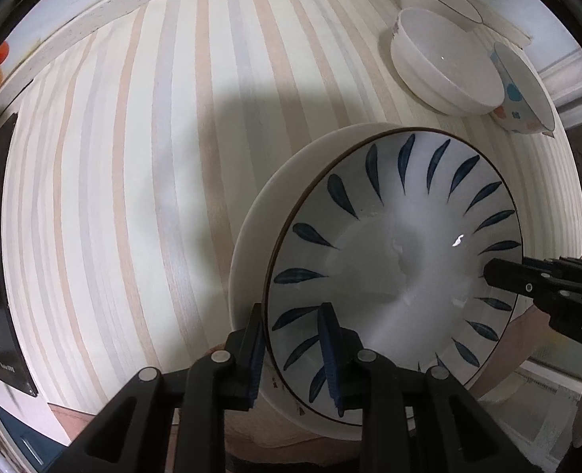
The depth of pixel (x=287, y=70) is 160 millimetres.
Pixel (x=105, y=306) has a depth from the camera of 141 millimetres.
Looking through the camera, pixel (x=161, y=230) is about 148 millimetres away.
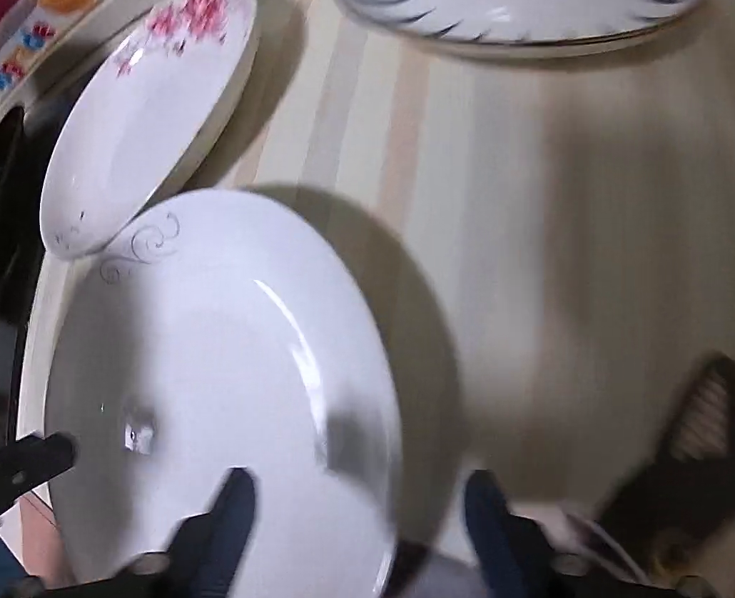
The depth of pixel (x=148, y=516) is 179 millimetres.
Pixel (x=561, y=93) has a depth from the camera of 147 millimetres.
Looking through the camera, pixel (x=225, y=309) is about 182 millimetres away.
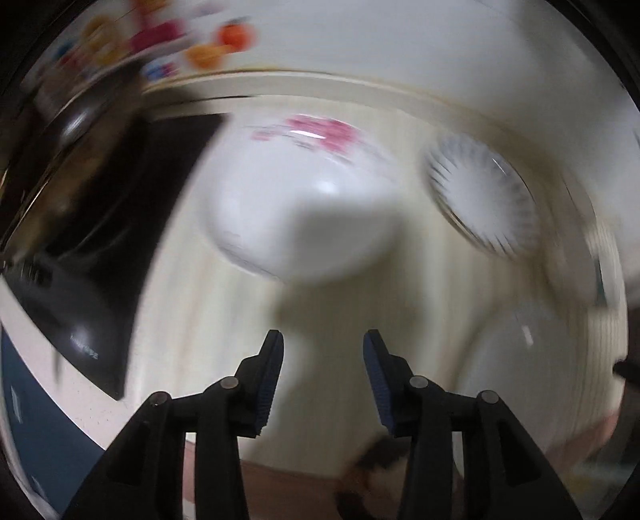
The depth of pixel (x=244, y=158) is 280 millimetres.
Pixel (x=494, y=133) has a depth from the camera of 333 millimetres.
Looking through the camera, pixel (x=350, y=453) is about 207 millimetres away.
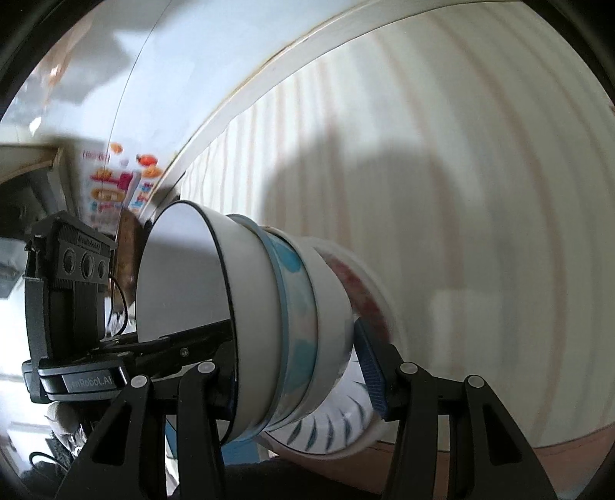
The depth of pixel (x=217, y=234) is 80 millimetres.
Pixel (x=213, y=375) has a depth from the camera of 73 millimetres.
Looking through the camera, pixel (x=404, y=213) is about 170 millimetres away.
